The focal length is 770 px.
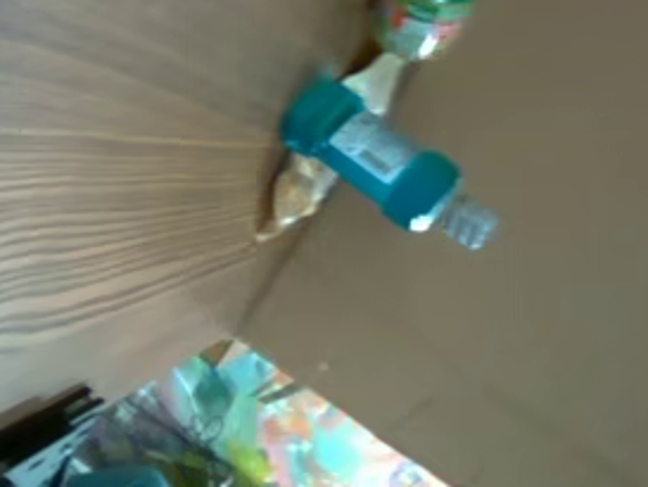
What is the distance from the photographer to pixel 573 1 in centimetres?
80.8

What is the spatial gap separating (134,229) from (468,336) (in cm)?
48.9

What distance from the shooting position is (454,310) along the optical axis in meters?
0.848

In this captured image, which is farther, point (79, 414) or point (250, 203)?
point (250, 203)

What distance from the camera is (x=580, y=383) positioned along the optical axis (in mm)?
821

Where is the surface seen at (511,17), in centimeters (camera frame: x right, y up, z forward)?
(19.7, 23.5, 82.1)

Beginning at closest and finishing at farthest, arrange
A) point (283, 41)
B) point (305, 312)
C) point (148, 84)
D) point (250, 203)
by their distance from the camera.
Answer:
point (148, 84) < point (283, 41) < point (250, 203) < point (305, 312)

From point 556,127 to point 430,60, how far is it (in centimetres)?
15.2

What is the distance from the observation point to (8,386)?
44.8 cm

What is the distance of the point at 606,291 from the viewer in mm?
810

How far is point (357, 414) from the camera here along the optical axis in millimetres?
888

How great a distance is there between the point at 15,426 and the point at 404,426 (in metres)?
0.491

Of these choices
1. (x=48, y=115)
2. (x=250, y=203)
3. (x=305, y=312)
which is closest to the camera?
(x=48, y=115)

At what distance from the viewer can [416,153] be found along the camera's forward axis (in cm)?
58.3

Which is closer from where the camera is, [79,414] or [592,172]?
[79,414]

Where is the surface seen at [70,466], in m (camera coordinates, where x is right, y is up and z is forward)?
(-0.181, -0.160, 0.542)

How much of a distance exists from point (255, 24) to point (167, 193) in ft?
0.373

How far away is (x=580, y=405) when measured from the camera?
0.823m

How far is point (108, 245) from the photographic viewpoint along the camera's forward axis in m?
0.438

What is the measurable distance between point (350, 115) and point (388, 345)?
1.184ft

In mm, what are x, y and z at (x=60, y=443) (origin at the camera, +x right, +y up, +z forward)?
(-177, -134, 510)

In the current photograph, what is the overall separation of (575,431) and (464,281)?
0.669 feet

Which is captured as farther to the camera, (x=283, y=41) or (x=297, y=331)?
(x=297, y=331)
